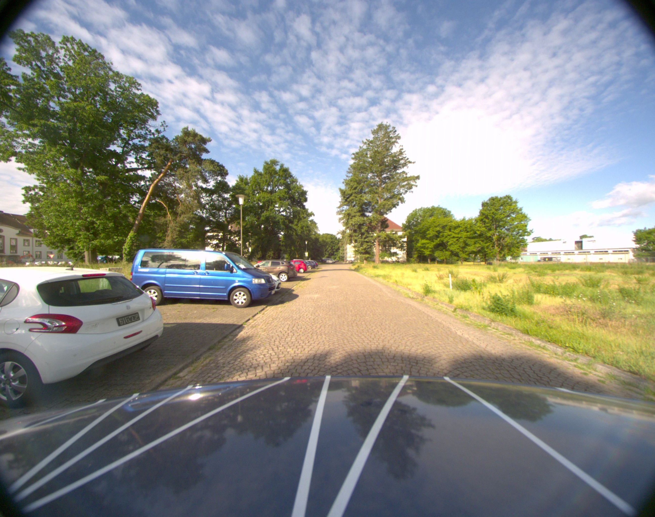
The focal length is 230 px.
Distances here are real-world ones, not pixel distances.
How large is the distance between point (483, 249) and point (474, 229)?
587cm

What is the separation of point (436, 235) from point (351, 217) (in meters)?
23.7

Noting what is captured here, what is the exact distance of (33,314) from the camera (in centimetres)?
257

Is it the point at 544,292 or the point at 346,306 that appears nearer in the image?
the point at 346,306

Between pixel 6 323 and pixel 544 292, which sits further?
pixel 544 292

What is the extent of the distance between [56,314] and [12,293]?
0.50 metres

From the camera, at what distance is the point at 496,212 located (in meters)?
34.7

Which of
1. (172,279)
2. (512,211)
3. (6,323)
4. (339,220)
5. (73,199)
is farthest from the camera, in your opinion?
(339,220)

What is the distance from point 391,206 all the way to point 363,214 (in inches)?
320

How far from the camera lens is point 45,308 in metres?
2.65

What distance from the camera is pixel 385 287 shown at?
1368 cm

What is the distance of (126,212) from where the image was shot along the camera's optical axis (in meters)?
29.3

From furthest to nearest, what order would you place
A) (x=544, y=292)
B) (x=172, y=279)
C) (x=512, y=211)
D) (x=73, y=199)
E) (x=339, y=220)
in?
(x=339, y=220) > (x=512, y=211) > (x=73, y=199) > (x=544, y=292) > (x=172, y=279)

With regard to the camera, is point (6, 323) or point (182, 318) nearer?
point (6, 323)

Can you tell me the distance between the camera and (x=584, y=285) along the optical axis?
34.8 feet

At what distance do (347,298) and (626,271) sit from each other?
78.5ft

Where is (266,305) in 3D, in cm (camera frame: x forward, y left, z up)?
(867, 235, -169)

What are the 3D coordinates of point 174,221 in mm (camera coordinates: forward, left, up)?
(31158, 20923, 5370)

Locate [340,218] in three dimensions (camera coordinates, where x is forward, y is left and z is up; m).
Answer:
(53.59, -2.67, 9.92)

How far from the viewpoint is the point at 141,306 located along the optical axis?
376 cm

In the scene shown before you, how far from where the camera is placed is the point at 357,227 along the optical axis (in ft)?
153

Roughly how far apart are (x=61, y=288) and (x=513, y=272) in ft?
100

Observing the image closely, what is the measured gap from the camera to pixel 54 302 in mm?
2730
